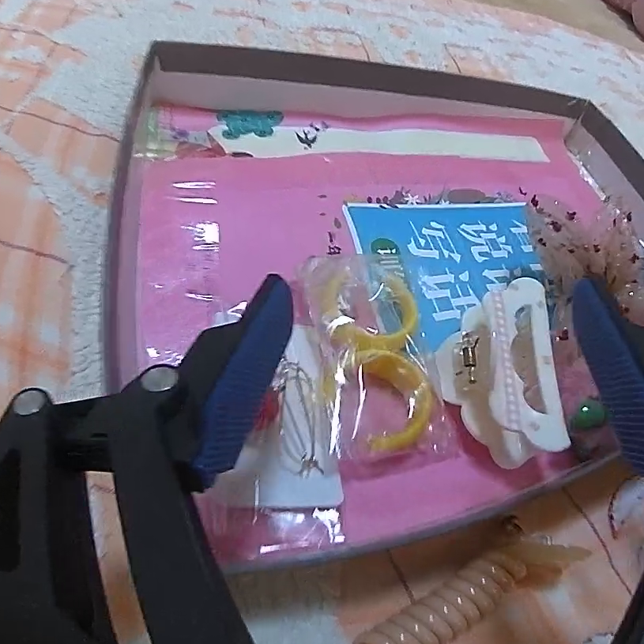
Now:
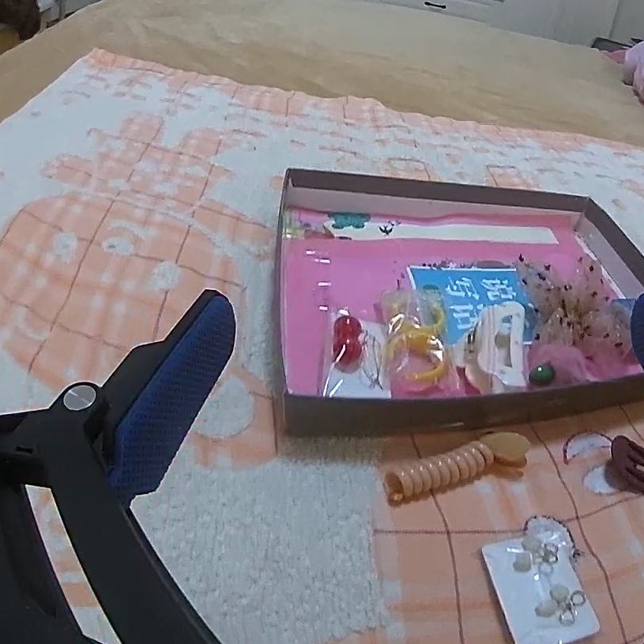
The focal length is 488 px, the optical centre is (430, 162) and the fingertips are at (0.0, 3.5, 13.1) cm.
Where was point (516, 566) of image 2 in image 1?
out of view
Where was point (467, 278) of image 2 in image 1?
[438, 223]
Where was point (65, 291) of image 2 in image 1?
out of view
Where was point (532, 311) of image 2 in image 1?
[548, 287]
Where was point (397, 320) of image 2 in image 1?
[339, 328]
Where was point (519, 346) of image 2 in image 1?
[550, 366]
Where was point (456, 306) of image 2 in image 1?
[428, 278]
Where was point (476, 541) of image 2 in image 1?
out of view
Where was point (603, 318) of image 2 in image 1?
out of view
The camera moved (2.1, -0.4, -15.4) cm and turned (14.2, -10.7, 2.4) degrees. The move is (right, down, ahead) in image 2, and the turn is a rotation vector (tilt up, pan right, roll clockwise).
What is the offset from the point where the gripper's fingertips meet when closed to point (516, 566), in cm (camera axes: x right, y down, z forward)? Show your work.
In image 1: out of view, so can't triangulate
Depth by eye ≈ 16.2 cm
Right of the camera ≈ 3.9 cm
Down from the camera ≈ 18.3 cm
From the fingertips = (right, down, depth) − fingertips = (3.9, 18.3, 16.2) − (0.0, 3.5, 13.1) = (3.9, 14.8, 3.1) cm
Between the fingers? no
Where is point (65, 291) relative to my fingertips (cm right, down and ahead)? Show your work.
In image 1: out of view, so can't triangulate
Depth by eye ≈ 24.3 cm
Right of the camera ≈ -23.6 cm
Down from the camera ≈ 8.4 cm
From the fingertips = (right, down, depth) − fingertips = (-23.6, 8.4, 24.3) − (0.0, 3.5, 13.1) = (-23.6, 4.9, 11.2) cm
Between the fingers? no
